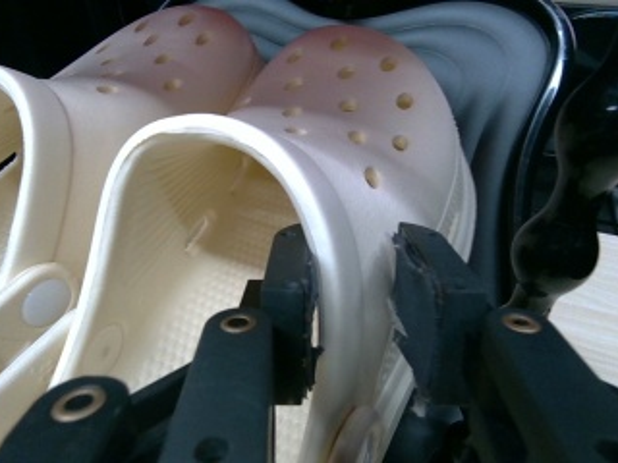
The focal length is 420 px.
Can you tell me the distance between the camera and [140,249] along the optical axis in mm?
149

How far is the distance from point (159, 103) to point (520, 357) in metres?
0.168

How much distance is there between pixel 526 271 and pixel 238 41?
181 mm

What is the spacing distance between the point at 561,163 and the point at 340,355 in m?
0.057

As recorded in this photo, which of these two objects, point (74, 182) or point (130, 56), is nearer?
point (74, 182)

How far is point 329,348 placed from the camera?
89 millimetres

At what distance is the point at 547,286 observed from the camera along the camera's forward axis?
70 millimetres

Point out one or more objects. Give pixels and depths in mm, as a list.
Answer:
- black post [576,174]: 73 mm

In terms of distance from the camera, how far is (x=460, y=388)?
0.250 ft

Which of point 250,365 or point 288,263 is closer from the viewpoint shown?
point 250,365

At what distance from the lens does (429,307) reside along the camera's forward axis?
76 millimetres

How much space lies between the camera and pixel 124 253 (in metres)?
0.138

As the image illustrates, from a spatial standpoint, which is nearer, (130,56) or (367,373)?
(367,373)

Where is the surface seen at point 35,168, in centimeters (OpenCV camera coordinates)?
(-7.8, -1.8, 12.0)

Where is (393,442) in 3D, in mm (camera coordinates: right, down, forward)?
(30, 76, 149)

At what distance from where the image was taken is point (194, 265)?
18.3 centimetres

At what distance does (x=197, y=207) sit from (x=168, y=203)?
1.9 cm

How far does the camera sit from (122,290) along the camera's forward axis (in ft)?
0.470
